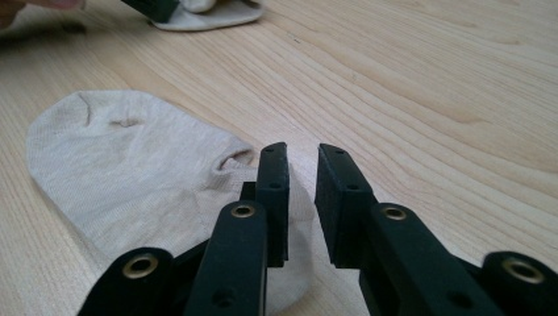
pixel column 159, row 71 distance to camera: 202 mm
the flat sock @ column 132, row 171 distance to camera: 153 mm
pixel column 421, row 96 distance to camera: 183 mm
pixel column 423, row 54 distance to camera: 208 mm
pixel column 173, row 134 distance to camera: 166 mm
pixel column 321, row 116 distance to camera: 175 mm
